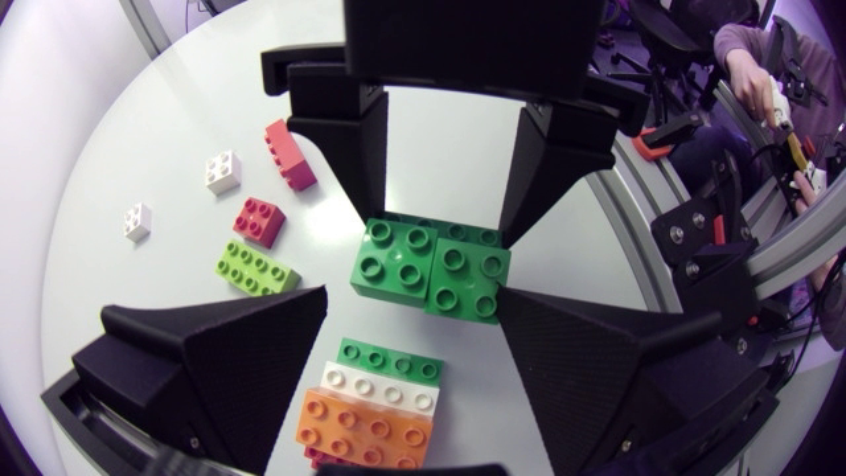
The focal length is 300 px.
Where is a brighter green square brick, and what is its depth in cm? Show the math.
Pixel: (391, 269)
Edges: (386, 299), (400, 224)
Span in the image = √((400 - 386)² + (299 - 224)²) = 76 px
Physical span ≈ 3.2 cm
Depth = focal length · physical span / span in the image = 300 · 3.2 / 76 = 12.6 cm
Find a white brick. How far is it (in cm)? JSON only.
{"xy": [398, 394], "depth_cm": 13.3}
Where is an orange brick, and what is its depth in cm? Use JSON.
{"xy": [368, 434], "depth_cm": 11.1}
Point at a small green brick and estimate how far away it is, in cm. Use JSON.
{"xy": [389, 362], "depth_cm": 16.1}
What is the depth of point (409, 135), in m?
0.26
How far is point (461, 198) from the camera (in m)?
0.23
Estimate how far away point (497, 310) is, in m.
0.11
